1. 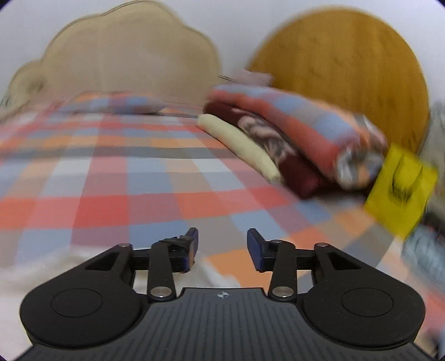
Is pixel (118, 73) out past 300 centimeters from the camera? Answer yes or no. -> no
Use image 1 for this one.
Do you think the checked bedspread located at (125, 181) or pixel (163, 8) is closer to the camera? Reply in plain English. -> The checked bedspread located at (125, 181) is nearer the lens.
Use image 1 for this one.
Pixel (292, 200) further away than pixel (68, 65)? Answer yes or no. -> no
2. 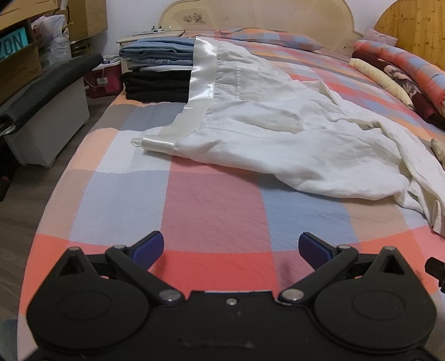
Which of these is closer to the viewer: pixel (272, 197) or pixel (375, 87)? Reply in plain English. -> Pixel (272, 197) is closest.
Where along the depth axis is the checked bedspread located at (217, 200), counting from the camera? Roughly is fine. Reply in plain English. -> Looks like 21 centimeters.
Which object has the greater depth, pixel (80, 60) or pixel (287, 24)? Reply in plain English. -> Pixel (287, 24), I'd say.
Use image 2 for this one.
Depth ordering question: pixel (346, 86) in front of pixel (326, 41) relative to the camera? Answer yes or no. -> yes
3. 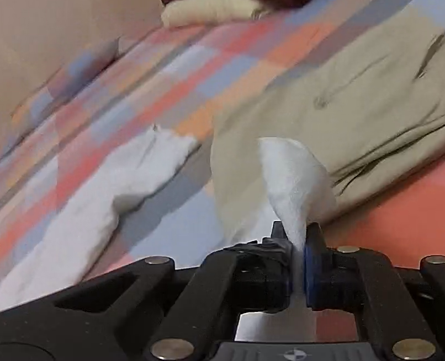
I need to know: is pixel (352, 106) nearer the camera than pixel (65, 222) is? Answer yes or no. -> yes
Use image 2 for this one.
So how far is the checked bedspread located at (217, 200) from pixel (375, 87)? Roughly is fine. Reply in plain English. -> About 112 centimeters apart.
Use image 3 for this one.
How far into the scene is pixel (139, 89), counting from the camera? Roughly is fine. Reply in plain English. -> About 90 centimeters.
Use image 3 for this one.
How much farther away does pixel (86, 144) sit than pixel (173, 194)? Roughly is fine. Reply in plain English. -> It's 36 centimeters deeper.
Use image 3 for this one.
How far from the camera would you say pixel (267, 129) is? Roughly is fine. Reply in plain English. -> Looks like 37 centimeters.
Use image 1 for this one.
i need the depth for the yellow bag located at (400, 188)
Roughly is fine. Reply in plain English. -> I'd estimate 50 centimeters.
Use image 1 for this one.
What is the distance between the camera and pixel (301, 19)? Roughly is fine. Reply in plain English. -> The depth is 104 centimeters.
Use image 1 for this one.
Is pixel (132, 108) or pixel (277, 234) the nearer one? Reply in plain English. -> I'd say pixel (277, 234).
